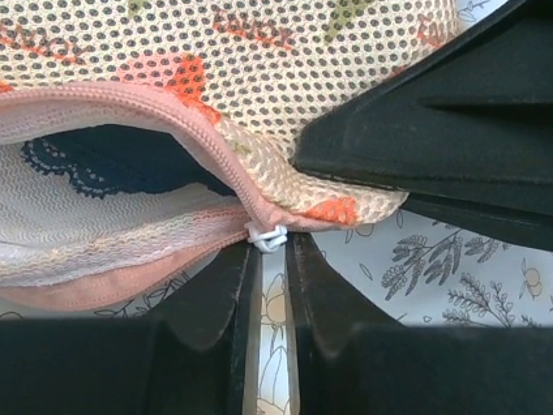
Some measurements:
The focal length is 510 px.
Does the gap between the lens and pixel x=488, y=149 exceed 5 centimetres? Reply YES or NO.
YES.
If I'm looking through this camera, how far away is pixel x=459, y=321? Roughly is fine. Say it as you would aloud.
Twenty-two centimetres.
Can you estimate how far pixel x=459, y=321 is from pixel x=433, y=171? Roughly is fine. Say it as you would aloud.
Twelve centimetres.
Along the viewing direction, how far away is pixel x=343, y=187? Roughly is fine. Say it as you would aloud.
Fourteen centimetres.
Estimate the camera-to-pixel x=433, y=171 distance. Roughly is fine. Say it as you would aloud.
Twelve centimetres.
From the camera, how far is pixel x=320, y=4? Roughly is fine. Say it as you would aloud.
Fourteen centimetres.
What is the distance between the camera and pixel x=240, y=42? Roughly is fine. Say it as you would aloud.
Thirteen centimetres.
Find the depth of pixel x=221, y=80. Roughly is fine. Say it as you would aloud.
Fourteen centimetres.
